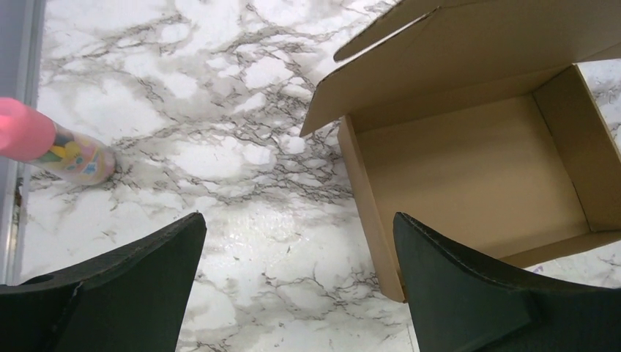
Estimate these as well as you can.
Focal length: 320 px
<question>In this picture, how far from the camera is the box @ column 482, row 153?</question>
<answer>Somewhere near 37.2 cm.</answer>
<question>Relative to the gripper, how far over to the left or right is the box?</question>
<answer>20.7 cm to the right, more or less.</answer>
